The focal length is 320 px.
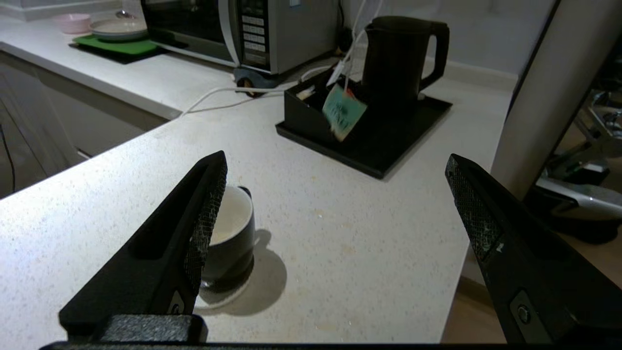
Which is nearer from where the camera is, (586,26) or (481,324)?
(586,26)

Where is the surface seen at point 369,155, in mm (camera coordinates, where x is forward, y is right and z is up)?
(550, 101, 42)

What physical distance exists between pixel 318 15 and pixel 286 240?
663mm

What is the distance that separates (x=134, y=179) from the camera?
19.07 inches

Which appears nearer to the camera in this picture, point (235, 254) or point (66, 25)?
point (235, 254)

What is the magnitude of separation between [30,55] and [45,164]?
73.0cm

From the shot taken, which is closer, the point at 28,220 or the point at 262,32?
the point at 28,220

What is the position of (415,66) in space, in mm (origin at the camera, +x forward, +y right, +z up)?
(630, 213, 228)

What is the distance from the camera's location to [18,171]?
143.2cm

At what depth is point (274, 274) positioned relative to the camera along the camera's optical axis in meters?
0.367

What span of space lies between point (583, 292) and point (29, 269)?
48.2 centimetres

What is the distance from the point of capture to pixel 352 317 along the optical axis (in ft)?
1.094

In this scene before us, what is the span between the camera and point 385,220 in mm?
447

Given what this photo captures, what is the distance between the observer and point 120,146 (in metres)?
0.550

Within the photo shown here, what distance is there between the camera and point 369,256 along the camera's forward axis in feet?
1.303

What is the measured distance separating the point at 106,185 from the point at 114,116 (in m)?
0.551

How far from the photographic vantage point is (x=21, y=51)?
101.1 cm
